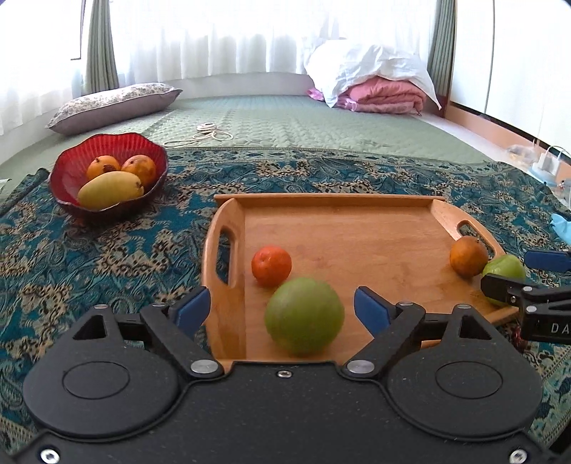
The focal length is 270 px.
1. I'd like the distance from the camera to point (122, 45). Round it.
114 cm.
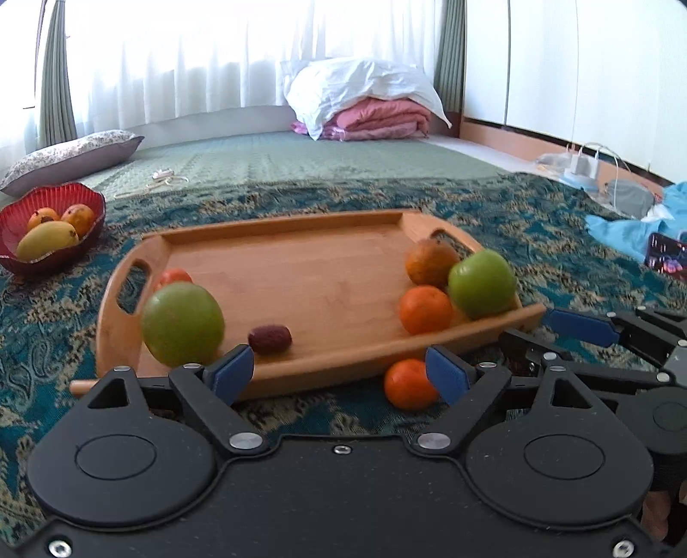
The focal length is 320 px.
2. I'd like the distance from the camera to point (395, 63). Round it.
133 cm.
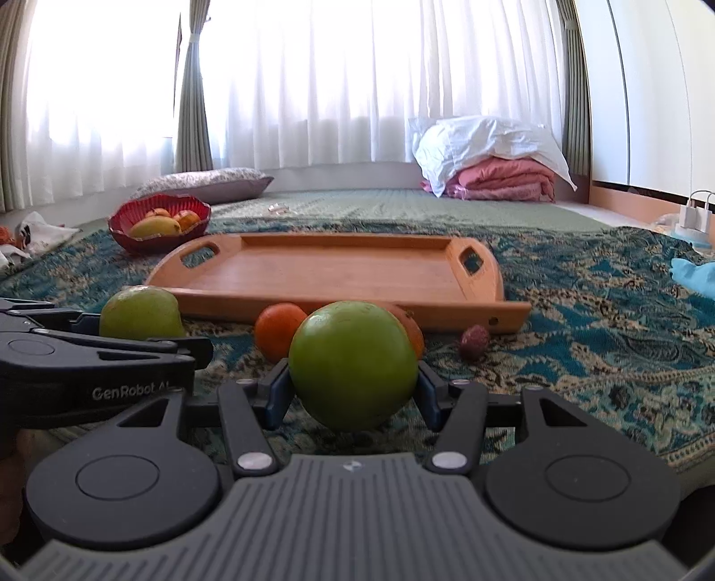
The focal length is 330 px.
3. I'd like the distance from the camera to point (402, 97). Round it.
157 cm.
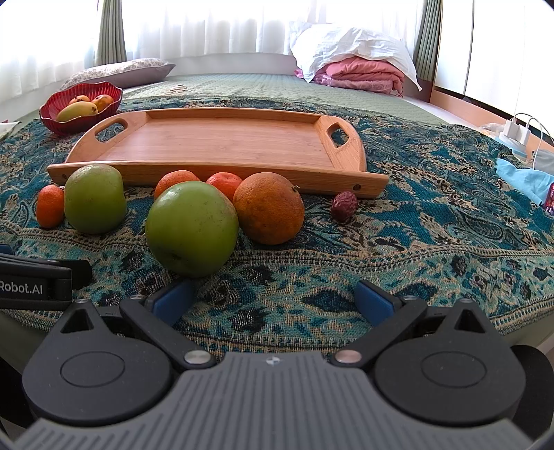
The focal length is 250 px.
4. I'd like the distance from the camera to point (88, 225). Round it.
16 cm.
